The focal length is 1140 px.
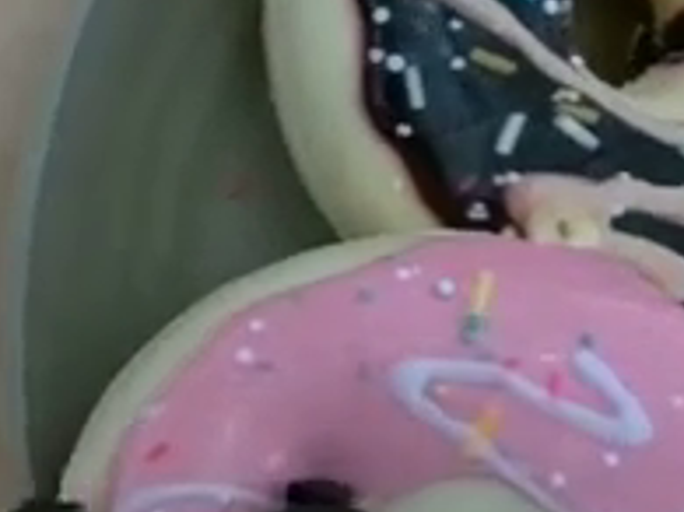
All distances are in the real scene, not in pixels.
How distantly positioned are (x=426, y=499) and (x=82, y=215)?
0.192 ft

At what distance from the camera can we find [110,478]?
93 mm

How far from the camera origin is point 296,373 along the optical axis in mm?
96

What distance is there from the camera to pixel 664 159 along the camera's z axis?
0.131 meters

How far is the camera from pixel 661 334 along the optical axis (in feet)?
0.343

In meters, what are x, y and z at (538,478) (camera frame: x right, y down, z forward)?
(0.015, 0.018, 0.099)

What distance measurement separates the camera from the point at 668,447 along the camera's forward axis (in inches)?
4.00

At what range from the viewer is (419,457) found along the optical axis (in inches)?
3.81

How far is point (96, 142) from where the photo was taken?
0.136m

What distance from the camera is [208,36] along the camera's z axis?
14.2 centimetres

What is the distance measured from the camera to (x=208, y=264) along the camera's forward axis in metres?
0.140

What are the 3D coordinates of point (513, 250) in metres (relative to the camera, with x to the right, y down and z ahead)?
(0.014, 0.000, 0.106)

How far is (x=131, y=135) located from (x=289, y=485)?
59 mm

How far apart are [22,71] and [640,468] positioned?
8.7cm

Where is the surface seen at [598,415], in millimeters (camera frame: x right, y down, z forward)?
(20, 13, 101)

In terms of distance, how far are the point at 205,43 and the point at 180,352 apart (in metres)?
0.055

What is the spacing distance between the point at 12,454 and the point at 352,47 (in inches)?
2.45
